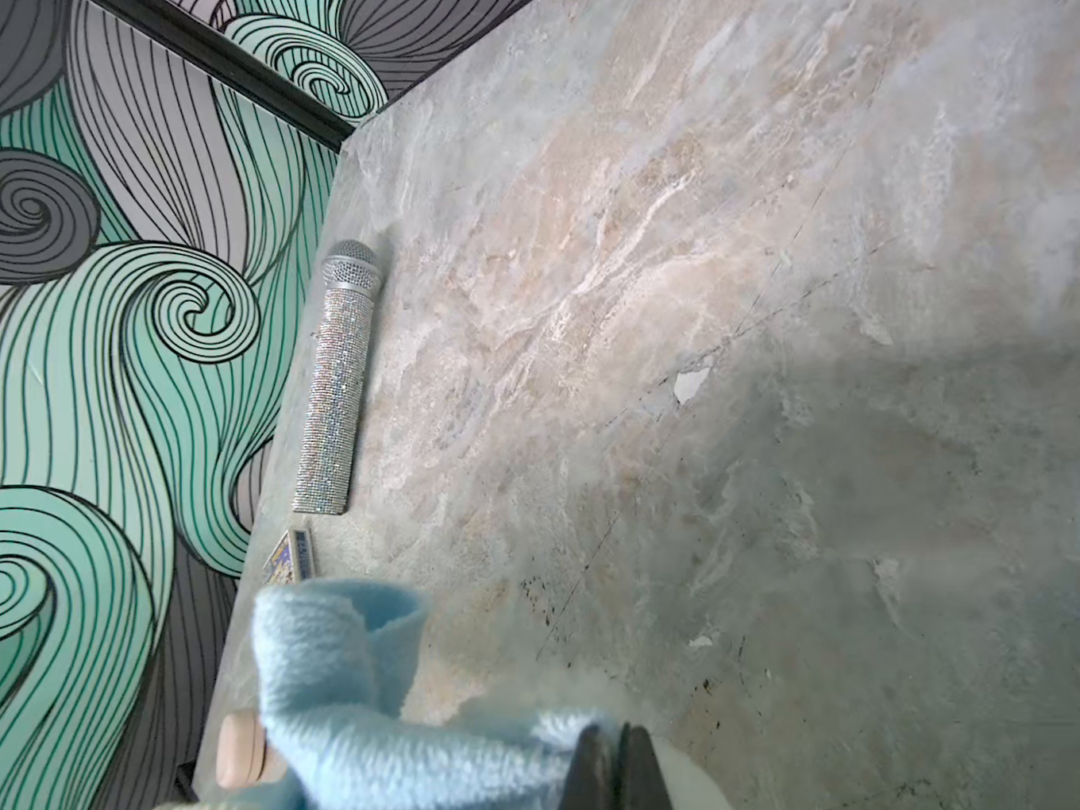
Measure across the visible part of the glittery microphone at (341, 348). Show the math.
Real span ≈ 22.5 cm
Edge pixels: (321, 513), (355, 242)
Apparent span = √((355 − 321)² + (513 − 242)²) = 273 px
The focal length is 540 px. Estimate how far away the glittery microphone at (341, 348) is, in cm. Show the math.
Depth = focal length × real span / apparent span = 540 × 22.5 / 273 = 44.5 cm
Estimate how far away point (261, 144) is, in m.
0.64
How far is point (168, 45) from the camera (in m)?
0.57
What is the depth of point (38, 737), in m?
0.52
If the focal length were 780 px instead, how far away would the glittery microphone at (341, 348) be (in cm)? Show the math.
Depth = focal length × real span / apparent span = 780 × 22.5 / 273 = 64.3 cm
